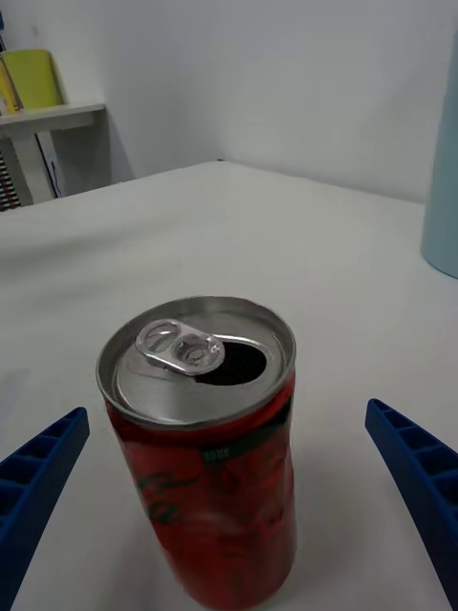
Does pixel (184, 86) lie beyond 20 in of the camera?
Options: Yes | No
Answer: Yes
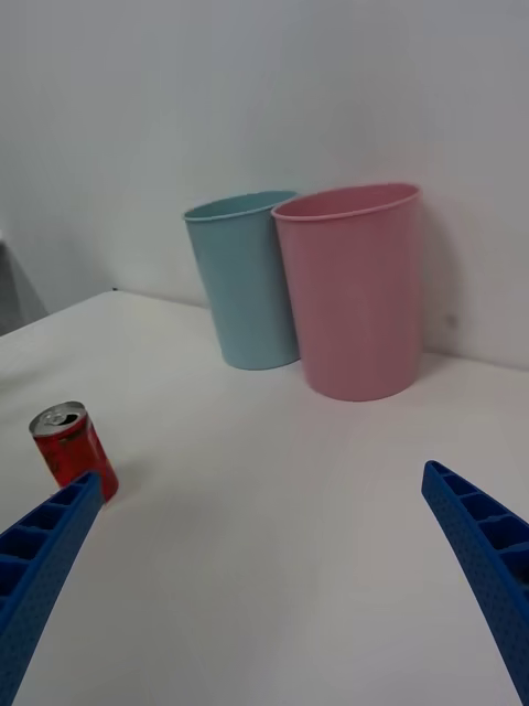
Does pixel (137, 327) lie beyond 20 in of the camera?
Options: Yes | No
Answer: Yes
